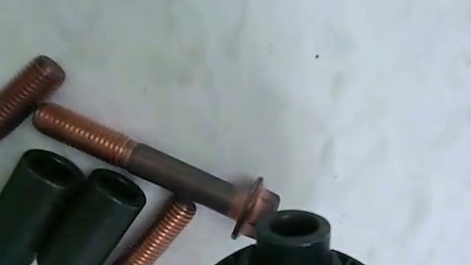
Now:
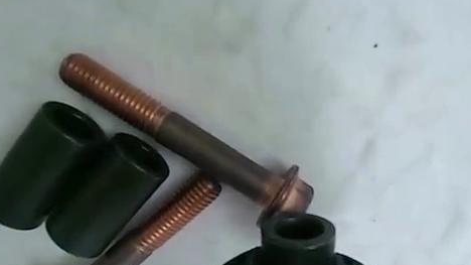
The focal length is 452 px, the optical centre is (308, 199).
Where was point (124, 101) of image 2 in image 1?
[94, 140]
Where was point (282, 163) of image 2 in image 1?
[246, 177]
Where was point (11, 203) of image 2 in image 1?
[4, 246]
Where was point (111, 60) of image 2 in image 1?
[78, 105]
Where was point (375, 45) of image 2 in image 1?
[317, 56]
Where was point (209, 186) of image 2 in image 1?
[184, 207]
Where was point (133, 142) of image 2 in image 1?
[110, 176]
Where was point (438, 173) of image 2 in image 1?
[395, 166]
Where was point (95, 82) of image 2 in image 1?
[65, 126]
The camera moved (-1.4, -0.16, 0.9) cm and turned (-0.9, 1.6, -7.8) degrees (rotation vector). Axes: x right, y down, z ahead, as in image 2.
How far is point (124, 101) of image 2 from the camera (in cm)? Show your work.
In image 1: (94, 140)
Lens distortion: small
Without the rotation = (94, 140) rotated by (0.9, -1.6, 7.8) degrees = (88, 102)
Shift in x = 88 - 124 = -36 px
Pixels from centre = 88 - 308 = -220 px
Depth = (focal length × move right - pixels from centre × move ahead) / shift = (452 × (-1.4) - (-220) × 0.9) / (-36) = (-632.8 - (-198)) / (-36) = -434.8 / (-36) = 12.1 cm
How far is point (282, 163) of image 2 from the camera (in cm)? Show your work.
In image 1: (246, 177)
Lens distortion: small
Without the rotation = (246, 177) rotated by (0.9, -1.6, 7.8) degrees = (237, 161)
Shift in x = 237 - 282 = -45 px
Pixels from centre = 237 - 308 = -71 px
Depth = (focal length × move right - pixels from centre × move ahead) / shift = (452 × (-1.4) - (-71) × 0.9) / (-45) = (-632.8 - (-63.9)) / (-45) = -568.9 / (-45) = 12.6 cm
